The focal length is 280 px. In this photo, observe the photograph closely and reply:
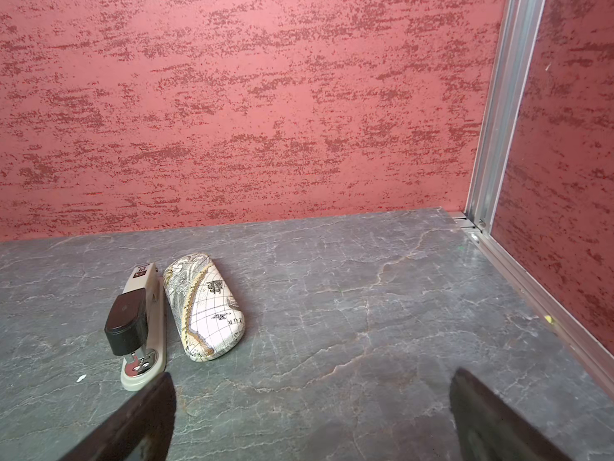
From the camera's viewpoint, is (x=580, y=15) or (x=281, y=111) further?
(x=281, y=111)

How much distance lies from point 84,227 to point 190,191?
0.751 ft

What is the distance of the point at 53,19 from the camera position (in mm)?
387

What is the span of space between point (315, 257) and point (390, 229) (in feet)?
0.421

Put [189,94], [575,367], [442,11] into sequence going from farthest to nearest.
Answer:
[189,94] → [442,11] → [575,367]

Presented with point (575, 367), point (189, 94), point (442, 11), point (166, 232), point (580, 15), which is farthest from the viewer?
point (166, 232)

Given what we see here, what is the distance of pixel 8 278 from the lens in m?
0.430

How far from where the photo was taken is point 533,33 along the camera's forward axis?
0.347 metres

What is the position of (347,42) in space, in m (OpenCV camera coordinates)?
(0.056, -0.243, 0.390)

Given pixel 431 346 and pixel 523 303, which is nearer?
pixel 431 346

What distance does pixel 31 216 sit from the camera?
1.721 ft

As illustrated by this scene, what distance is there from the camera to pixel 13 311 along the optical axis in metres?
0.362

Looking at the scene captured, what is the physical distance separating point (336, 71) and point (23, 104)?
1.595 ft

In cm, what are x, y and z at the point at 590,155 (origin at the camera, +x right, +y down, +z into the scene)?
(29.7, -7.3, 29.3)

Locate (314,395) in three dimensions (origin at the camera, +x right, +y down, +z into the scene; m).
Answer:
(0.007, 0.129, 0.234)

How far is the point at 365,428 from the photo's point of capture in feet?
0.685

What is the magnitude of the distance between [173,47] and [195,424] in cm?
43.2

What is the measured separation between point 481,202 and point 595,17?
0.237 m

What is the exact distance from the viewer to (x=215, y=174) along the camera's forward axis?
477 mm

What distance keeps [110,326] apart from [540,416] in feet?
1.132

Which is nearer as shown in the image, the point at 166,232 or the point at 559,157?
the point at 559,157

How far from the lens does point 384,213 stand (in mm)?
477

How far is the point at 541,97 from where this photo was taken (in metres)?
0.348
